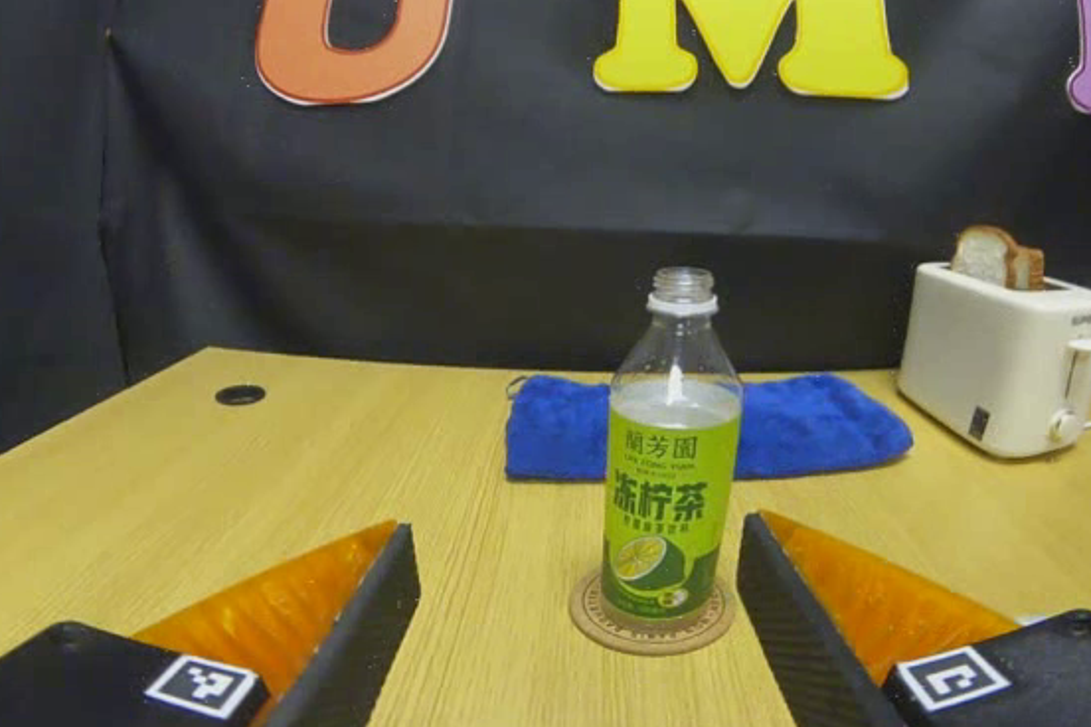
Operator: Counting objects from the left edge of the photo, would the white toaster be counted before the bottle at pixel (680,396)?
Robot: no
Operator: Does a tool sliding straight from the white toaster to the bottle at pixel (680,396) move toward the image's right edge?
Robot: no
